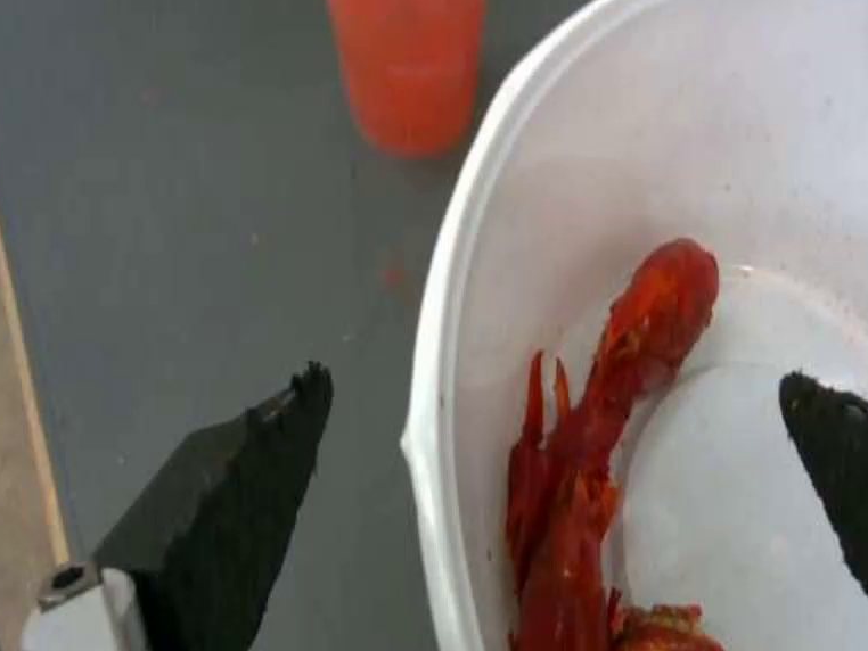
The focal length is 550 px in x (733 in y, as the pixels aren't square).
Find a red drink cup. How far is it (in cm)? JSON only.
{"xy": [409, 33], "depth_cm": 19.7}
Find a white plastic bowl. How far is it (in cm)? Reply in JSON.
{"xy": [845, 133], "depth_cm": 18.8}
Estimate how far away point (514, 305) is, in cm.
16.9
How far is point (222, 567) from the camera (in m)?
0.08
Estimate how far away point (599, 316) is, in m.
0.21
